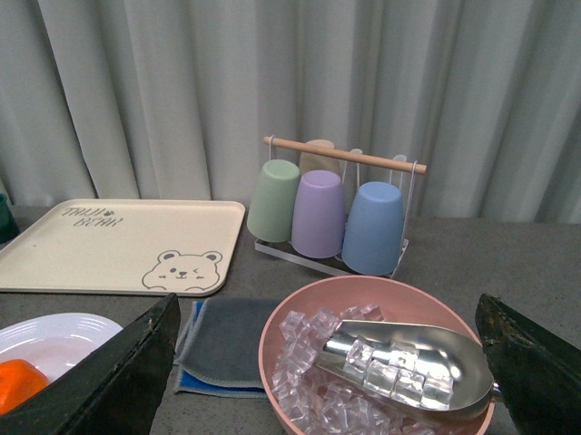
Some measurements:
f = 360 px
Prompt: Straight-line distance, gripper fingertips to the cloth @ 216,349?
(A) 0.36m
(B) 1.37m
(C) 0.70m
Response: A

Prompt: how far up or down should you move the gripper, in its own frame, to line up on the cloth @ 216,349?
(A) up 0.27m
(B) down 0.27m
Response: B

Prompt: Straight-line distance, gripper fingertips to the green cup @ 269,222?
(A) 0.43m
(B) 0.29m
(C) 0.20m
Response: A

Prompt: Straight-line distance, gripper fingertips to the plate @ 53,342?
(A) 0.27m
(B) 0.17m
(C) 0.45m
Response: C

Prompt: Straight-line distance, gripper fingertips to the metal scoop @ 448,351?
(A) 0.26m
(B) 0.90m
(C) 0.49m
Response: A

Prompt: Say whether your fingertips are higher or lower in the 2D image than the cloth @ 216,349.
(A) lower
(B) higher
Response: B

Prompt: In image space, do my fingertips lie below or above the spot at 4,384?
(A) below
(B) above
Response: B

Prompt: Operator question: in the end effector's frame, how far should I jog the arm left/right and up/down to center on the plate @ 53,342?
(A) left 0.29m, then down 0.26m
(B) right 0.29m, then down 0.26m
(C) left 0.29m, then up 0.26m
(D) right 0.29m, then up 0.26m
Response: A

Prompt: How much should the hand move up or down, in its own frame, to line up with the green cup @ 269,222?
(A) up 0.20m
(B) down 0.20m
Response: B

